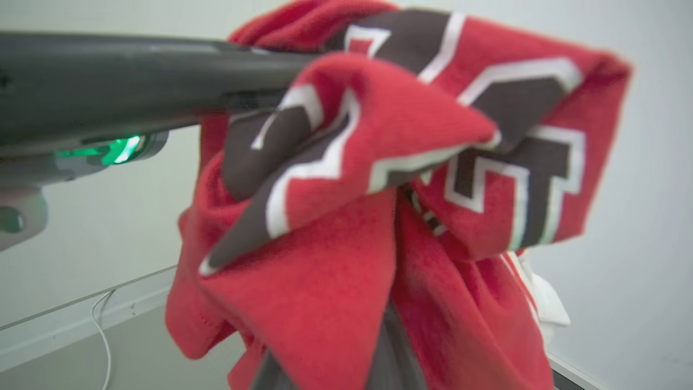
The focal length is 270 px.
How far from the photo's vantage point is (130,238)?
1.789 ft

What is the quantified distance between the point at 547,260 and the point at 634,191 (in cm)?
19.5

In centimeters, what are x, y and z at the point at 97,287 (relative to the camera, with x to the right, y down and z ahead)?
(-52.8, 15.2, 54.3)

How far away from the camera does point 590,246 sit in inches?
18.86

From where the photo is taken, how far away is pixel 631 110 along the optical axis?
38.7cm

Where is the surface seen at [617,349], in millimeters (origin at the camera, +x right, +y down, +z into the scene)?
(529, 261, 486)

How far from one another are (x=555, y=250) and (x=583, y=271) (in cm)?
5.9

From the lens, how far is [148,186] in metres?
0.542

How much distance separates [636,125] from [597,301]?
1.072ft

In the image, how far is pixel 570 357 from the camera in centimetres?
55.1

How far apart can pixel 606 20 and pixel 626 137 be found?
0.604ft

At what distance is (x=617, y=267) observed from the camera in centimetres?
45.6

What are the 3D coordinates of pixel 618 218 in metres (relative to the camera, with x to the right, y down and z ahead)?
(0.469, 0.005, 0.438)

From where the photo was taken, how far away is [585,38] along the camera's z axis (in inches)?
15.95

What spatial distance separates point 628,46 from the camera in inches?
14.52

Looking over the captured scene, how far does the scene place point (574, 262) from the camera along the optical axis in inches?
19.94

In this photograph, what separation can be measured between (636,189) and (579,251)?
144 millimetres
